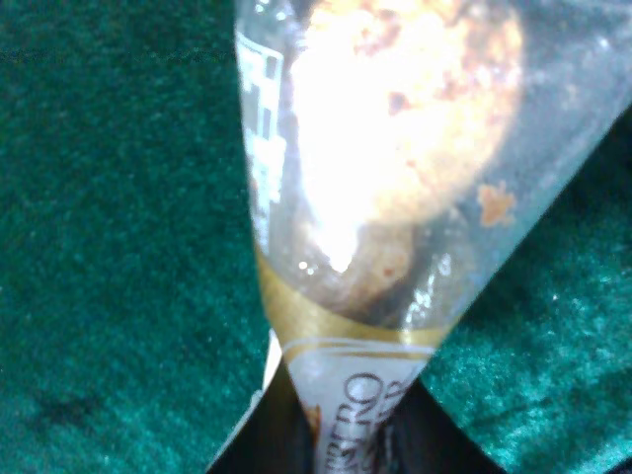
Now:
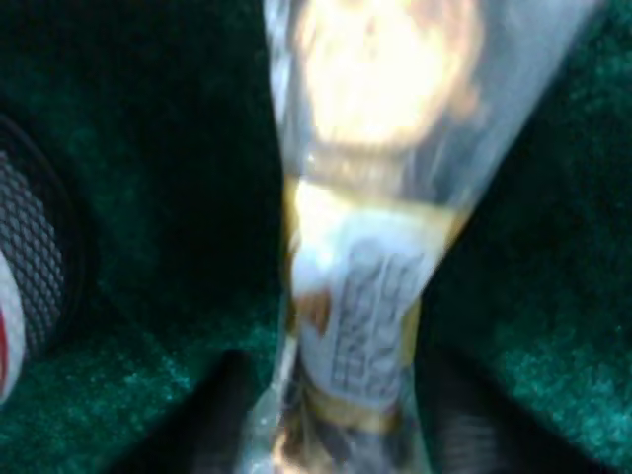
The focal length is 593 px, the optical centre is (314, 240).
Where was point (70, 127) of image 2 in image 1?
out of view
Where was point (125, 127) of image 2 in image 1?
out of view
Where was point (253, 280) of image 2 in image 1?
out of view
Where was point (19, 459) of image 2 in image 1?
on the gripper
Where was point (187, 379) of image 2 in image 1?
out of view
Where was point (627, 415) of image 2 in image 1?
on the gripper
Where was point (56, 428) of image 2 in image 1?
on the gripper
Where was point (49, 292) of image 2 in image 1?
out of view
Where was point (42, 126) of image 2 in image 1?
out of view
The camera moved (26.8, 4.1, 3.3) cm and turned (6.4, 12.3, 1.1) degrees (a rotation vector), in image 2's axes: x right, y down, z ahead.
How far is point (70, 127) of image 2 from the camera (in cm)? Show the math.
In image 1: out of view, so can't triangulate
Depth by eye ≈ 13.1 cm
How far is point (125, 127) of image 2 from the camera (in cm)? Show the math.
In image 1: out of view, so can't triangulate
Depth by eye ≈ 13.1 cm
